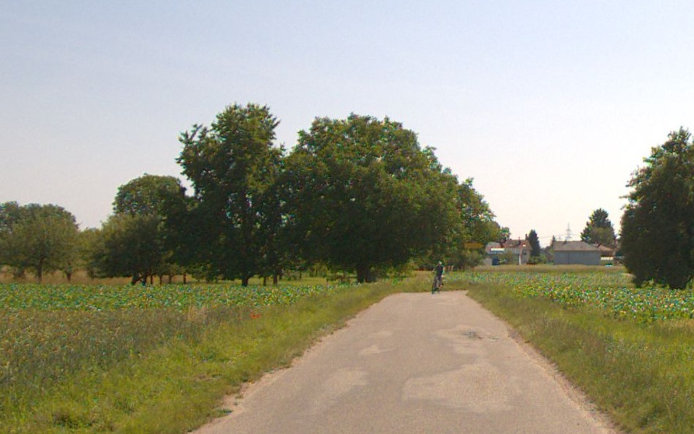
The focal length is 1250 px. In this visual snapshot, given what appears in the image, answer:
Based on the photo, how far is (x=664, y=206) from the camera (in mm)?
77881

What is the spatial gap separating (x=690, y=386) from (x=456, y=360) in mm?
7319

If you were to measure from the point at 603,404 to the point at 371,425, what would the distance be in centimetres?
251

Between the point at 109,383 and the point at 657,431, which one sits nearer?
the point at 657,431

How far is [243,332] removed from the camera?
23.7 meters

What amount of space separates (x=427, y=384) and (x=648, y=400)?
377 centimetres

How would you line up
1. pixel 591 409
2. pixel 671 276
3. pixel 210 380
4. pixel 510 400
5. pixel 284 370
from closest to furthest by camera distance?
pixel 591 409 → pixel 510 400 → pixel 210 380 → pixel 284 370 → pixel 671 276

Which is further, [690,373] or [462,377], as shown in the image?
[462,377]

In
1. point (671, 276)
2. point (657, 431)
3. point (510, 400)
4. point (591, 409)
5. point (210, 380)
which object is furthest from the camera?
point (671, 276)

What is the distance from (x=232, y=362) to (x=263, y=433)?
599 centimetres

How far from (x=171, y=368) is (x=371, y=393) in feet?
10.7

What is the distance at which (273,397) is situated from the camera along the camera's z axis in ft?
46.3

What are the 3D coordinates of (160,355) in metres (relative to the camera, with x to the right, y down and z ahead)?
(-2.62, 1.87, 18.26)

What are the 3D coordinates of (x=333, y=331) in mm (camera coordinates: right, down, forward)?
(-256, 2266, 26156)

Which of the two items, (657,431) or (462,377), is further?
(462,377)

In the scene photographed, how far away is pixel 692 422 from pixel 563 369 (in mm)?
6405

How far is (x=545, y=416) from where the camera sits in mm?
11782

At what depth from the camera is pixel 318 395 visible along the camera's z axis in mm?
14000

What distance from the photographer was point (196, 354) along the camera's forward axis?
60.8 feet

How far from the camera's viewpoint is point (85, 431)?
10058 mm

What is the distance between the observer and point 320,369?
17642 mm

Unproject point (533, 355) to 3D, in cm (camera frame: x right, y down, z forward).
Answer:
(289, 204, 1926)

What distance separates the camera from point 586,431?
425 inches
